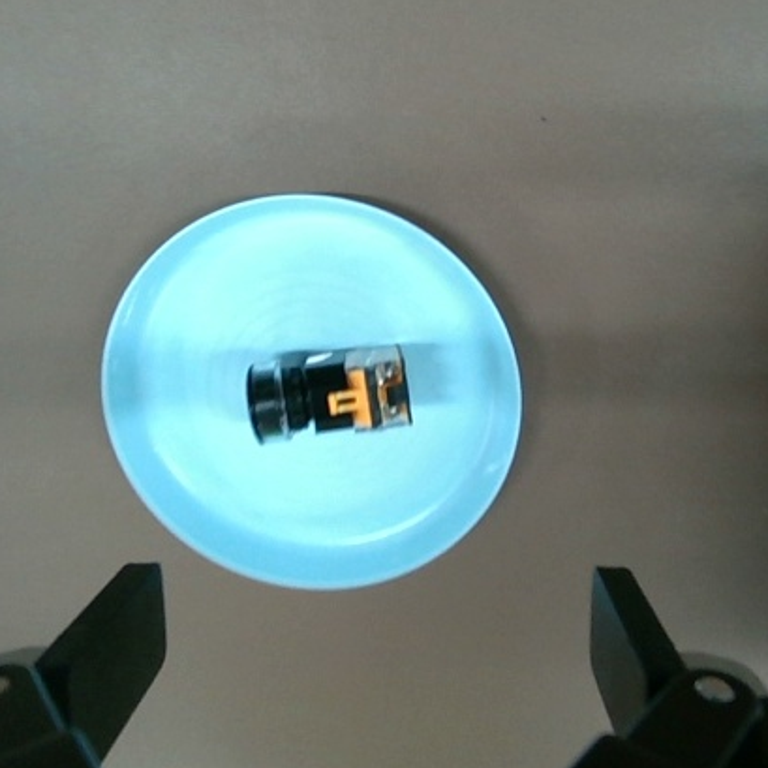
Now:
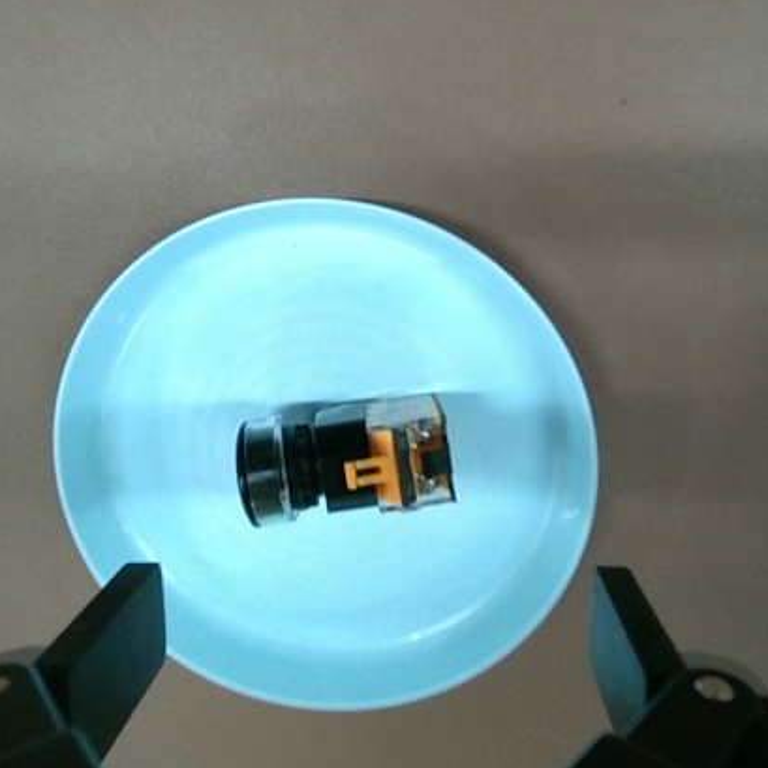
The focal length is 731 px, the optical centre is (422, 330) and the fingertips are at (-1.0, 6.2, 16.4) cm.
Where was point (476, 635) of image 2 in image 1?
[429, 531]
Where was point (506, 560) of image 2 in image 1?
[452, 472]
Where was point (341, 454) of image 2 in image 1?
[326, 388]
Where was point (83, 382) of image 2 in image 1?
[124, 338]
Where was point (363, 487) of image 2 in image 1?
[342, 413]
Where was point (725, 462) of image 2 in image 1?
[622, 398]
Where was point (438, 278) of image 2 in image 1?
[401, 256]
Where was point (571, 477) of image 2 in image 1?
[502, 409]
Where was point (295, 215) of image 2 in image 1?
[289, 206]
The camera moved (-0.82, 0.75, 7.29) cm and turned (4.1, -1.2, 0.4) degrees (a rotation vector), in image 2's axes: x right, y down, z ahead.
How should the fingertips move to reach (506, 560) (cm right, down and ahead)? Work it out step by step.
Match in image 1: (452, 472)
Lens distortion: small
With the camera's turn undone = (452, 472) rotated by (-4.1, 1.2, -0.4) degrees = (469, 527)
Parallax in x = 469 - 506 = -37 px
Pixels from centre = 469 - 422 = 47 px
Depth = (focal length * move right - pixels from centre * move ahead) / parallax = (731 * (-0.82) - 47 * 7.29) / (-37) = (-599.42 - 342.63) / (-37) = -942.05 / (-37) = 25.5 cm
Right of the camera = (x - centre x) * depth / focal length = (506 - 422) * 25.5 / 731 = 2.9 cm
Down from the camera = (y - centre y) * depth / focal length = (560 - 330) * 25.5 / 731 = 8.0 cm
From the fingertips = (right, down, depth) - fingertips = (2.9, 8.0, 25.5) - (-1.0, 6.2, 16.4) = (3.9, 1.8, 9.1) cm
Would closing now pinch that exact spot? no
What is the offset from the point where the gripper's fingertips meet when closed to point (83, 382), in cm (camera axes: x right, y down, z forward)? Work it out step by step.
Match in image 1: (124, 338)
Lens distortion: small
With the camera's turn undone = (124, 338) rotated by (-4.1, 1.2, -0.4) degrees = (141, 392)
Parallax in x = 141 - 83 = 58 px
Pixels from centre = 141 - 422 = -281 px
Depth = (focal length * move right - pixels from centre * move ahead) / parallax = (731 * (-0.82) - (-281) * 7.29) / 58 = (-599.42 - (-2048.49)) / 58 = 1449.07 / 58 = 25.0 cm
Right of the camera = (x - centre x) * depth / focal length = (83 - 422) * 25.0 / 731 = -11.6 cm
Down from the camera = (y - centre y) * depth / focal length = (382 - 330) * 25.0 / 731 = 1.8 cm
From the fingertips = (right, down, depth) - fingertips = (-11.6, 1.8, 25.0) - (-1.0, 6.2, 16.4) = (-10.6, -4.4, 8.6) cm
Would closing now pinch that exact spot? no
